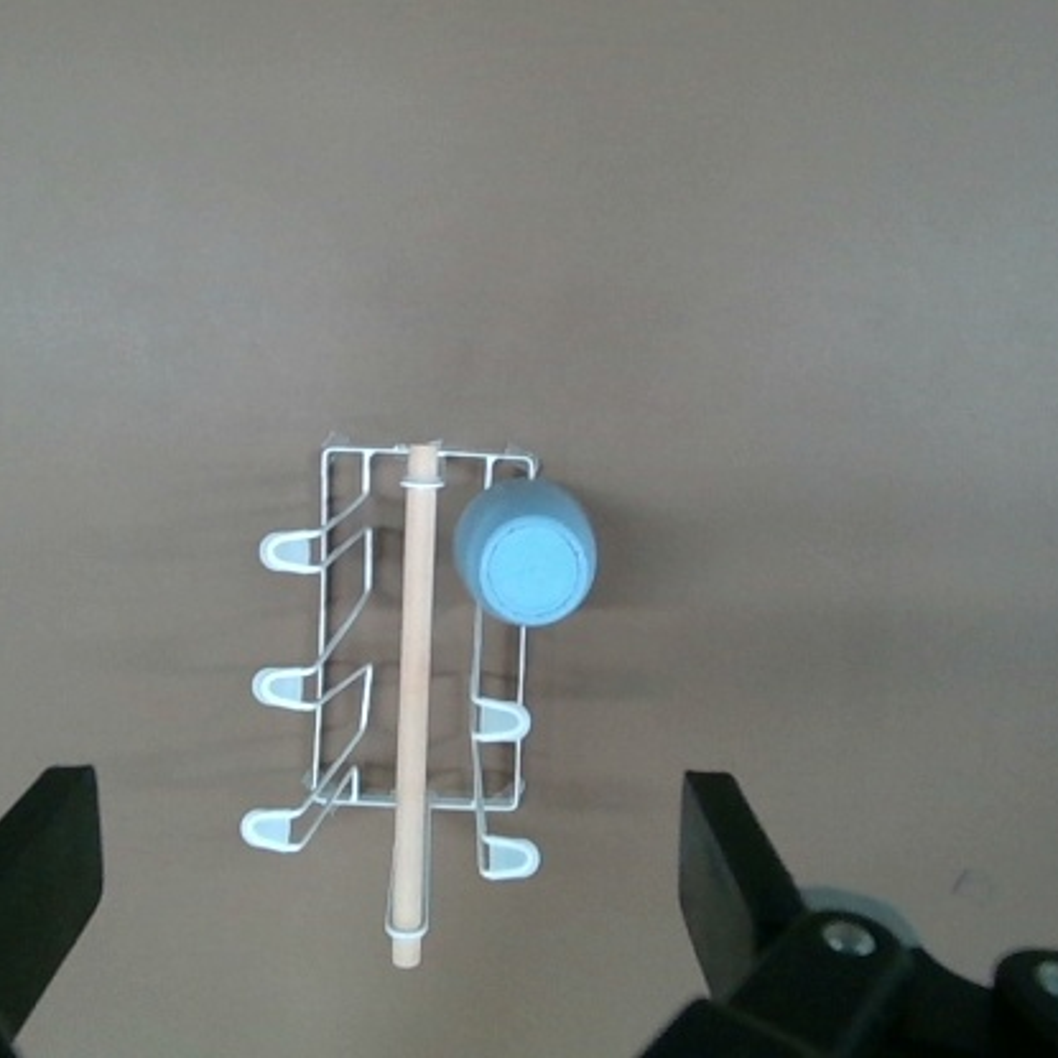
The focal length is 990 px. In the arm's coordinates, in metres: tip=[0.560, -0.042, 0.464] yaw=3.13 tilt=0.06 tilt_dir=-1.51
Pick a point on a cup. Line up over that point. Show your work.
Cup: at (526, 551)
Where the gripper would land: (434, 575)
Gap right in the image ~ 0.044 m
Gap up in the image ~ 0.010 m
Image right, in the arm's axes = (cos(yaw), sin(yaw)) = (cos(3.13), sin(3.13)) = (-1.000, 0.012)
Image up, in the arm's axes = (-sin(yaw), cos(yaw)) = (-0.012, -1.000)
Move = gap right * image right + gap up * image up = 0.044 * (-1.000, 0.012) + 0.010 * (-0.012, -1.000) = (-0.044, -0.009) m
Target = tip + move = (0.560, -0.042) + (-0.044, -0.009) = (0.516, -0.051) m
Length of the move = sqrt((-0.044)**2 + (-0.009)**2) = 0.045 m
Lined up to begin with (within 0.02 m)? 0.045 >= 0.02, so no
